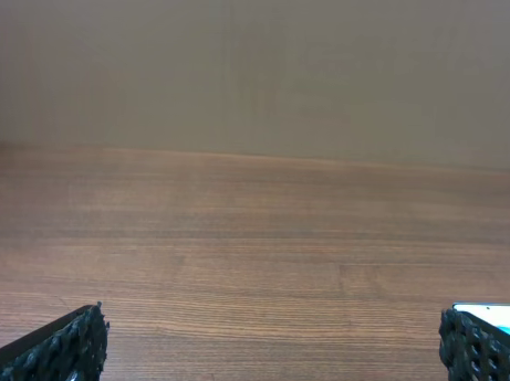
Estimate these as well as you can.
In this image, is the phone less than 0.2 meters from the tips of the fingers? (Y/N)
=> N
